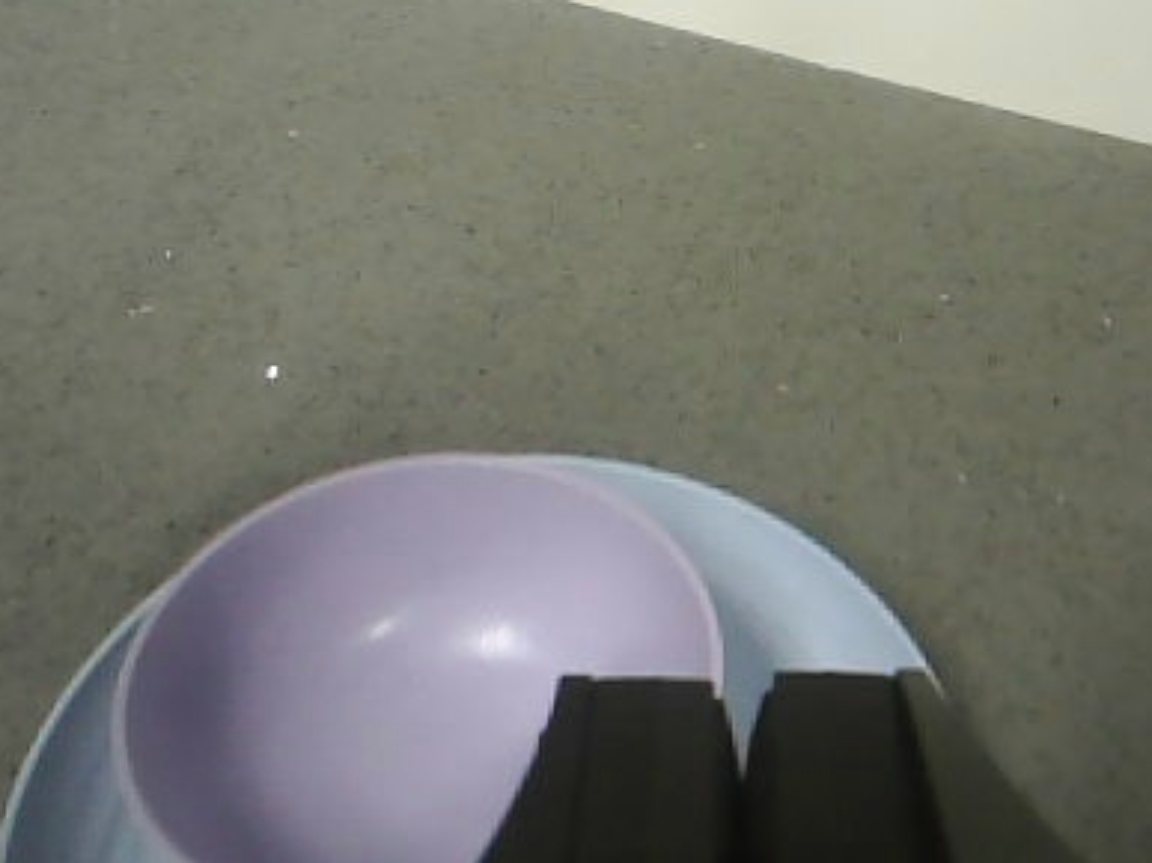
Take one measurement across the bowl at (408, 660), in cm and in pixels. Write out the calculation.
Physical size ≈ 13.1 cm
Edges: (179, 855), (609, 491)
Apparent size = √((609 − 179)² + (855 − 491)²) = 563 px
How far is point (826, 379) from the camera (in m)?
0.512
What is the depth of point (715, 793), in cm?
9.6
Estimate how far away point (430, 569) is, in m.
0.396
